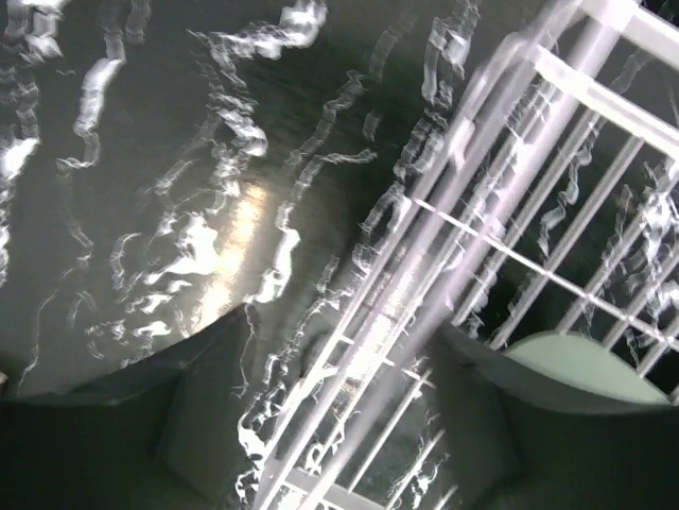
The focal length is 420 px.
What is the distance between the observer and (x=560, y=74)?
240 millimetres

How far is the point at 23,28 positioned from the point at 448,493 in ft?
1.049

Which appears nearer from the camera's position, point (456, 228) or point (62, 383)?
point (456, 228)

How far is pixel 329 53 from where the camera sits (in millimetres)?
241

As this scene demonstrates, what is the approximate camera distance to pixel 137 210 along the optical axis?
0.261 m

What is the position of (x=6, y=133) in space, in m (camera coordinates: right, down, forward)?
(-0.207, -0.078, 0.253)

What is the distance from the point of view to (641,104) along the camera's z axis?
24.2cm

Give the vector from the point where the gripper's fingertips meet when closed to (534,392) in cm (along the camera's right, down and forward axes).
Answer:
(3.6, 0.4, -7.6)

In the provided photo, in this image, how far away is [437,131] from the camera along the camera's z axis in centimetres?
24.8

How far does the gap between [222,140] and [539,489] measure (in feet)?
0.788

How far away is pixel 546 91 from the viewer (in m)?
0.242

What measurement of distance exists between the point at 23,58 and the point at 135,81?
67 millimetres

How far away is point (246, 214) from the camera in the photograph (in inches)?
10.23

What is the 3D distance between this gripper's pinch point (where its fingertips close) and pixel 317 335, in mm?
130

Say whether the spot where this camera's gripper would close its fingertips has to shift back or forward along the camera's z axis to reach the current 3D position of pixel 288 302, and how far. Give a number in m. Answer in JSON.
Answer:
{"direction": "forward", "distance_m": 0.121}

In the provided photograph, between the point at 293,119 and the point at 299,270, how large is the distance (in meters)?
0.093

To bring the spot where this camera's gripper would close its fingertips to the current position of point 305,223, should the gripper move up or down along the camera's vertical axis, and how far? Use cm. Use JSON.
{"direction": "up", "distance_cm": 4.1}

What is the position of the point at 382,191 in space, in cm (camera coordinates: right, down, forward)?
(2.6, -4.1, 25.5)

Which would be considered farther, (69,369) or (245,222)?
(69,369)

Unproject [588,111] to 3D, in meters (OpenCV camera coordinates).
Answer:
(0.147, -0.088, 0.243)

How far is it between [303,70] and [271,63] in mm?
20

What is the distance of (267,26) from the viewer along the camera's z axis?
0.238 meters

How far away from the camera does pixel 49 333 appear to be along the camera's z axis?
0.914ft

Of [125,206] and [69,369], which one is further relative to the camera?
[69,369]

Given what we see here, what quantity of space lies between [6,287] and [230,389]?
253 mm
